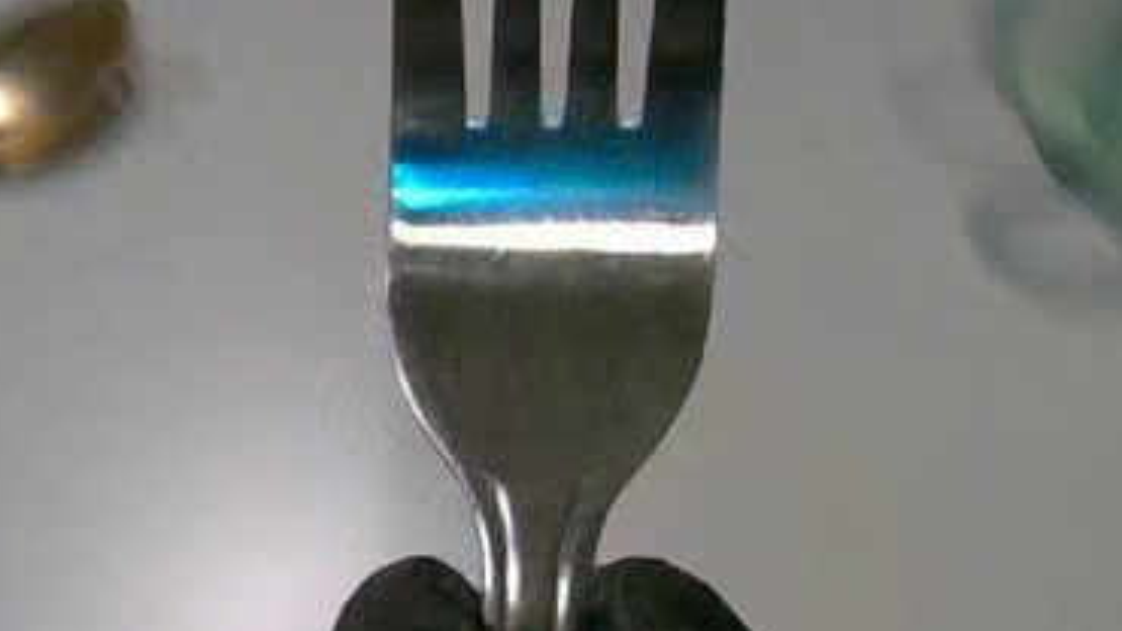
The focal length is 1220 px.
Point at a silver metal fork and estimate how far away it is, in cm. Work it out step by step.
Location: (550, 244)
Edge pixels: (390, 262), (712, 270)
Apparent size = sqrt((712 - 390)^2 + (270 - 262)^2) = 322 px
Physical size ≈ 2.8 cm
Depth = focal length * physical size / apparent size = 1220 * 2.8 / 322 = 10.6 cm
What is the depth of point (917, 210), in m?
0.276
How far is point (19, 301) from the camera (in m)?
0.239
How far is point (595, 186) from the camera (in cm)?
10.9
